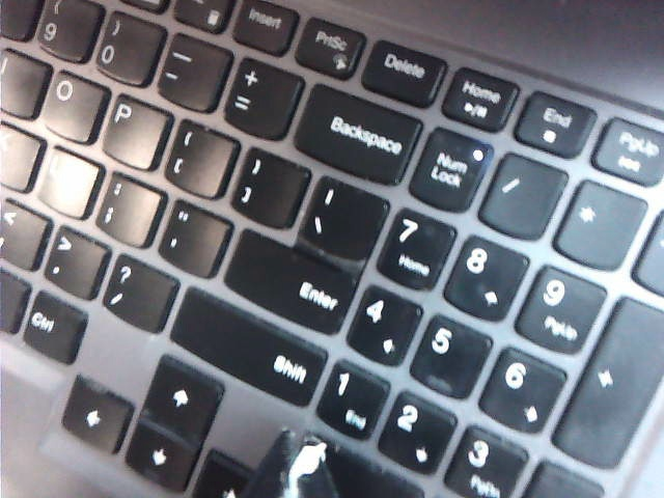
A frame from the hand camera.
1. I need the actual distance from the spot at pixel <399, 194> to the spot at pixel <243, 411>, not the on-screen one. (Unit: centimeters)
6.4 cm
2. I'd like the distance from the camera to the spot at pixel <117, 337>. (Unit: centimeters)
12.2 cm
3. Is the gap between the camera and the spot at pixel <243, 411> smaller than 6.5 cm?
Nope
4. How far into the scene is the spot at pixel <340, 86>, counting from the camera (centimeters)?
10.7 cm
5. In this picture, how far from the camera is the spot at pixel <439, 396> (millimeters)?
103 mm
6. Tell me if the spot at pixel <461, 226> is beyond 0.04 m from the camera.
Yep
